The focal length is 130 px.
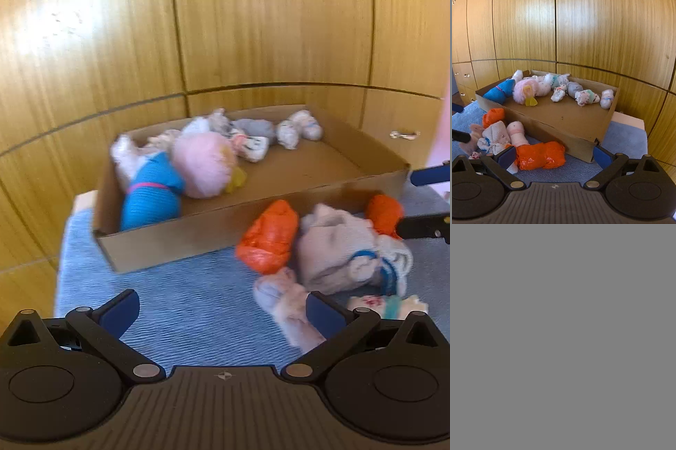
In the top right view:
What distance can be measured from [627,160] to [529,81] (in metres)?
0.24

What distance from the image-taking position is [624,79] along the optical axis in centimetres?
28.2

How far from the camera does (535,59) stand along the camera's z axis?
376 millimetres

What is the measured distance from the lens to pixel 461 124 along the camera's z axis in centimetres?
21.5

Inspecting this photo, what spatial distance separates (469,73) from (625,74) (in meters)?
0.83

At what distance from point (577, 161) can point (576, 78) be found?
0.23 metres

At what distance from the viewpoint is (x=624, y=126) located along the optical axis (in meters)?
0.25

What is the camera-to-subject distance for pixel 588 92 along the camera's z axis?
285mm

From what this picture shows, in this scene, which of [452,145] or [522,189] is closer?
[522,189]

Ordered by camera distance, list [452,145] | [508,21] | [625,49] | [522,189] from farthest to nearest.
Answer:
[508,21] > [625,49] > [452,145] > [522,189]

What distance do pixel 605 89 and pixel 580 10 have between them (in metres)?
0.21

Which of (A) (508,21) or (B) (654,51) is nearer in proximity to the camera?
(B) (654,51)

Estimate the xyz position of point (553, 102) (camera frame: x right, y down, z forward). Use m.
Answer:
(-0.023, -0.021, 0.295)

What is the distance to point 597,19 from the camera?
23.5 centimetres

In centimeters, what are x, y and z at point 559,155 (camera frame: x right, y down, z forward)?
(-0.6, 5.4, 15.6)

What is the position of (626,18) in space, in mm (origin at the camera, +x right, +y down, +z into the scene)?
(142, -206, 202)

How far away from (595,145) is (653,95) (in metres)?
0.23

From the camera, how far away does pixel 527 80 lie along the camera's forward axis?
0.874ft

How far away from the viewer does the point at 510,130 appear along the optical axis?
0.18 metres

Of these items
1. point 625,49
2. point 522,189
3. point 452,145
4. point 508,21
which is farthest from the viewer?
point 508,21

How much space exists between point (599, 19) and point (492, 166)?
1.072 feet

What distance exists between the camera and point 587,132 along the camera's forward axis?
0.730 feet

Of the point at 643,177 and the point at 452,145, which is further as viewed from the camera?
the point at 452,145
